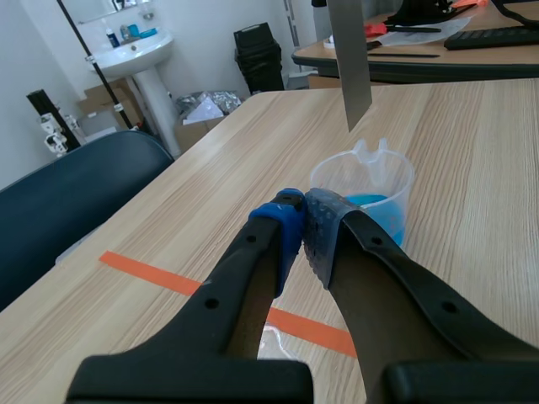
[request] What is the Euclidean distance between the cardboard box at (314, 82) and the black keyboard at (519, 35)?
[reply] ~0.509m.
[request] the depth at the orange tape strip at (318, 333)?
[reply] ~0.289m.
